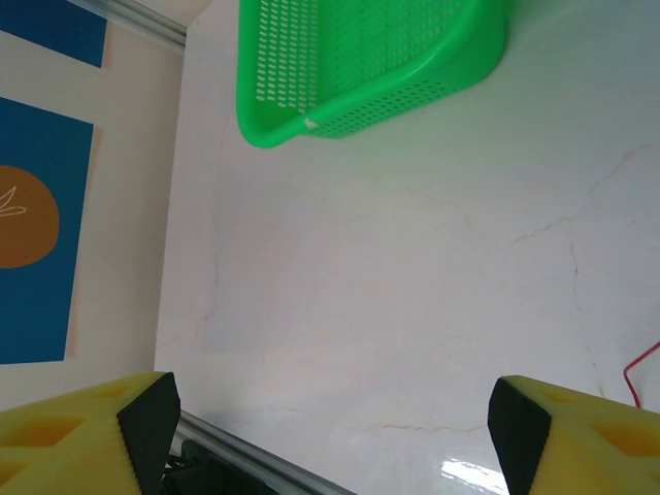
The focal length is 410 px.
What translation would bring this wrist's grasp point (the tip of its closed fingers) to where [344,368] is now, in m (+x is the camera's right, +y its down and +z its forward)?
(0.015, 0.082, 0.291)

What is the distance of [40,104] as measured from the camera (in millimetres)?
661

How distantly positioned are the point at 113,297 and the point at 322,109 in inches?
23.37

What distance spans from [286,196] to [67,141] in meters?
0.46

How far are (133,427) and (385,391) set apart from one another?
0.989 feet

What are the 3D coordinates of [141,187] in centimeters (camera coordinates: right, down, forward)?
(-35.4, -11.5, 76.6)

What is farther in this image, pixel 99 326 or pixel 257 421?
pixel 99 326

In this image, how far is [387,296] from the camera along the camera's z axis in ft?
1.18

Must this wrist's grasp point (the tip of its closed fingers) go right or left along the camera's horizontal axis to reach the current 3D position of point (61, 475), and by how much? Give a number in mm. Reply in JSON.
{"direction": "left", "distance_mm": 39}

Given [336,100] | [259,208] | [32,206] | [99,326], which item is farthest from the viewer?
[99,326]

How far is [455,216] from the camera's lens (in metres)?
0.32

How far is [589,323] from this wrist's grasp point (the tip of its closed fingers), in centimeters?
22.1

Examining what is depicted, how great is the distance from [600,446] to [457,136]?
0.30m

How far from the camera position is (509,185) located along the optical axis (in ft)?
0.96

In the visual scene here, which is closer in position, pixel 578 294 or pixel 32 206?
pixel 578 294

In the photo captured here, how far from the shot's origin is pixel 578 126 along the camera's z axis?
26.5cm

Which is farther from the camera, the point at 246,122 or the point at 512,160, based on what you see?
the point at 246,122

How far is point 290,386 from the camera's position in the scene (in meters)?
0.44

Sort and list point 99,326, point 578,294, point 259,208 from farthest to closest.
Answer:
1. point 99,326
2. point 259,208
3. point 578,294

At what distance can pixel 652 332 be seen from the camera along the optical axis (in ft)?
0.74

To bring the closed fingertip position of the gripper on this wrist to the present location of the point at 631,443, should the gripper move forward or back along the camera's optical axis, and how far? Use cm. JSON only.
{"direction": "back", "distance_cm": 2.4}

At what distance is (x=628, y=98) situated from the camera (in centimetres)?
24.6

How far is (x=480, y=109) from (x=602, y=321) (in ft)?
0.58

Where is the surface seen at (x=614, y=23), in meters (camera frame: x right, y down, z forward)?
(0.183, -0.143, 0.257)

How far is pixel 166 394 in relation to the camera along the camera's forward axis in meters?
0.09

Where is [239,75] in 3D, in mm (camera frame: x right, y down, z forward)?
(-88, -172, 404)

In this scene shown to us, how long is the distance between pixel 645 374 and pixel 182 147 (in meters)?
0.72
